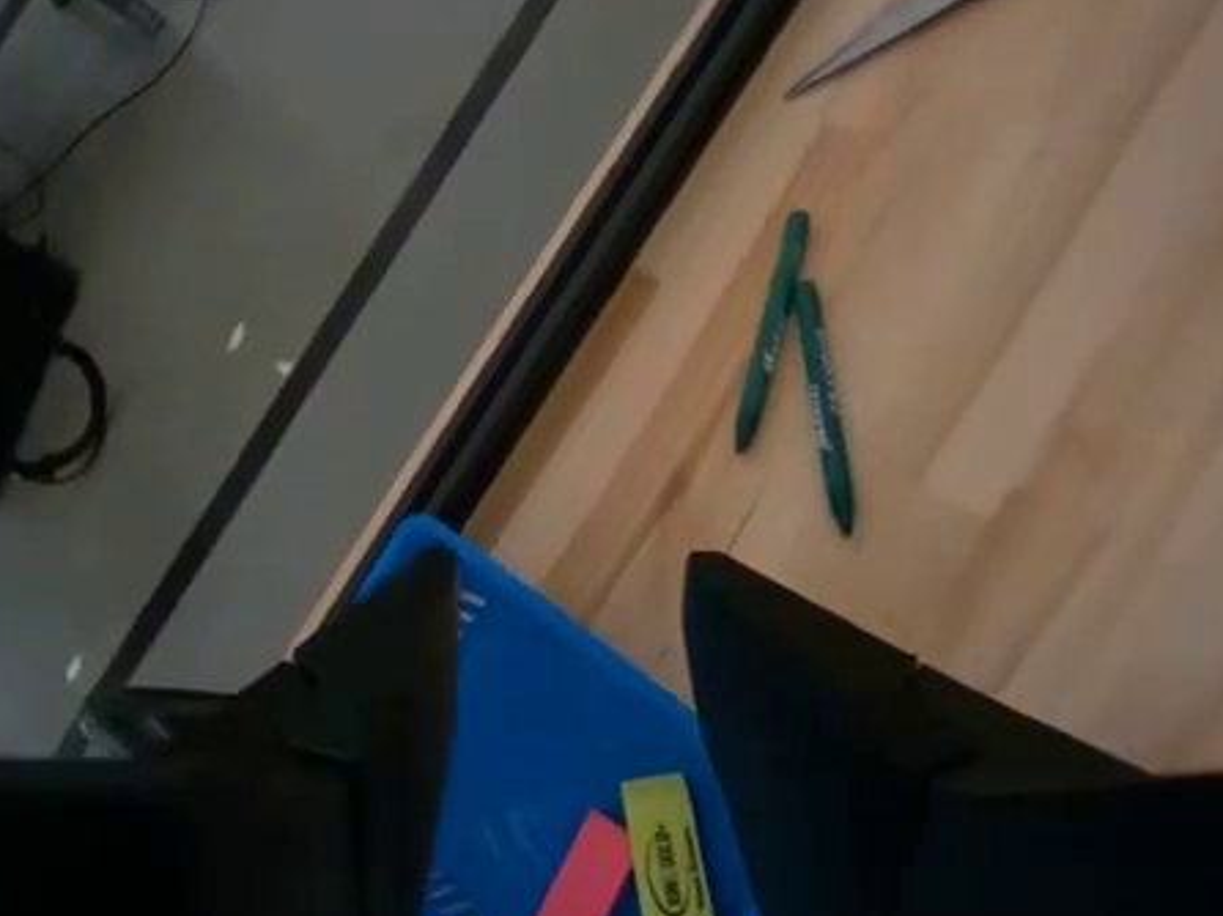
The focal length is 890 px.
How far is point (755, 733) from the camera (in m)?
0.08
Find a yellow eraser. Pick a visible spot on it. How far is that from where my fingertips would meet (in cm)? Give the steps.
Where the fingertips would meet: pixel (589, 602), depth ≈ 11.0 cm
Yellow eraser: pixel (656, 796), depth ≈ 26.7 cm
Ahead = object depth − fingertip depth = 26.7 − 11.0 = 15.7 cm
Right of the fingertips ≈ 3.5 cm
Down from the fingertips ≈ 8.6 cm
Total distance = √(ahead² + right² + down²) = √(15.7² + 3.5² + 8.6²) = 18.2 cm
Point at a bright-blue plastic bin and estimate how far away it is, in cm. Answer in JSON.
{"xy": [571, 725], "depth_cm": 29.6}
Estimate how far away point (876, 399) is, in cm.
28.2
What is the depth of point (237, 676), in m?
1.51
